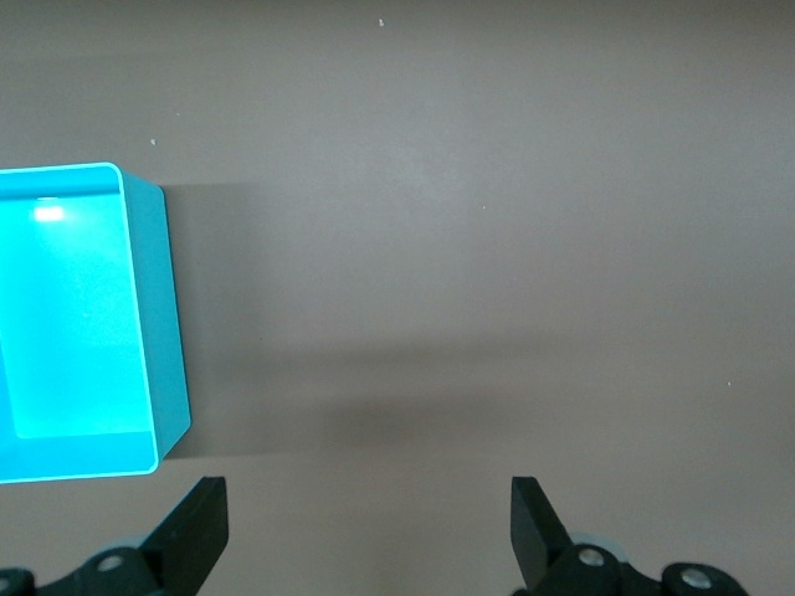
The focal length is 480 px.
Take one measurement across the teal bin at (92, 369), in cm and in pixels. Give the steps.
Real size ~ 32.4 cm
Opposite edges: (95, 164), (95, 476)
Size in pixels = 476 - 164 = 312 px
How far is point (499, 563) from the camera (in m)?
0.62
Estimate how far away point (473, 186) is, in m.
0.56
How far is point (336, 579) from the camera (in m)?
0.63
